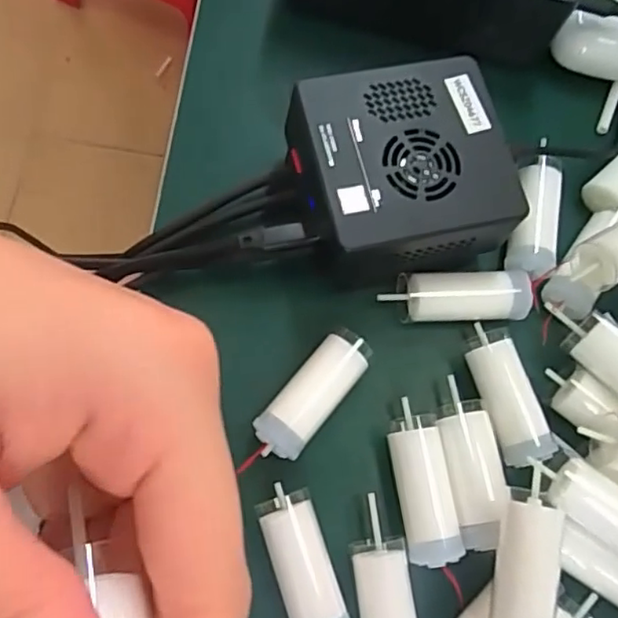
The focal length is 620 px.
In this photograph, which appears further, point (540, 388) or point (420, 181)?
point (540, 388)

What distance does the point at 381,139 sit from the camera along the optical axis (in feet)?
0.77

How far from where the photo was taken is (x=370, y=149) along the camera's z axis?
0.765ft

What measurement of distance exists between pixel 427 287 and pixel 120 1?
104.9 cm

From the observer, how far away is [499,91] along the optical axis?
31.8 cm

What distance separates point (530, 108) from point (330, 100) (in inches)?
5.50

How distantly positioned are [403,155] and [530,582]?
0.15 m

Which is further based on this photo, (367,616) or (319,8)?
(319,8)

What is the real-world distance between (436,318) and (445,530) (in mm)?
83

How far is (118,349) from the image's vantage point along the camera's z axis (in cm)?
9.7

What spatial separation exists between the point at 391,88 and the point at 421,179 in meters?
0.04

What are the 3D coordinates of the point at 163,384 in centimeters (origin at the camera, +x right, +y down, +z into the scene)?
(-2.3, 1.2, 9.8)

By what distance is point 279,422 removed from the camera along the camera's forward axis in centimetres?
23.2

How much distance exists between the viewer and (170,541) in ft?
0.33

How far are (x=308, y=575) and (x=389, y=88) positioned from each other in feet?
0.60

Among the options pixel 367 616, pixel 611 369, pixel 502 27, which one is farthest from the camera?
pixel 502 27

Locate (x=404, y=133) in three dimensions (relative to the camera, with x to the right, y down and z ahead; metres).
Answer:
(0.037, -0.067, 0.236)

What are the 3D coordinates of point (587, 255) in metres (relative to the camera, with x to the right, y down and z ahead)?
(0.111, -0.021, 0.247)

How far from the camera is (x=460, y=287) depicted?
0.846 feet

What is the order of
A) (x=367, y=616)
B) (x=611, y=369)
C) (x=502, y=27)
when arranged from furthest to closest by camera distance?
(x=502, y=27) → (x=611, y=369) → (x=367, y=616)

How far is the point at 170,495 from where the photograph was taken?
0.10 metres

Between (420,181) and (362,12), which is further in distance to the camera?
(362,12)

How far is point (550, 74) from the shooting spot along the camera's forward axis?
0.31 m
